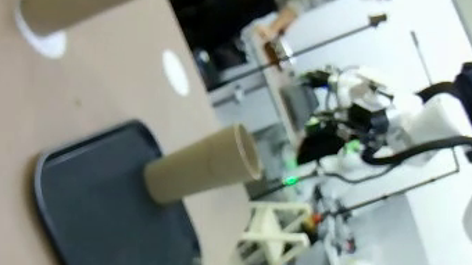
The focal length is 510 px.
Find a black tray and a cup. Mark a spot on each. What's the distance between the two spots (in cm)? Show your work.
Black tray: pixel (127, 249), depth ≈ 64.6 cm
Cup: pixel (222, 158), depth ≈ 69.8 cm
Gap across the image ≈ 17.3 cm
Depth gap = 69.8 - 64.6 = 5.2 cm
Distance = √(gap across the image² + depth gap²) = √(17.3² + 5.2²) = 18.1 cm
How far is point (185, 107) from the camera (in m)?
1.023
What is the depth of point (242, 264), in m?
2.488
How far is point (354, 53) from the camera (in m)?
3.047
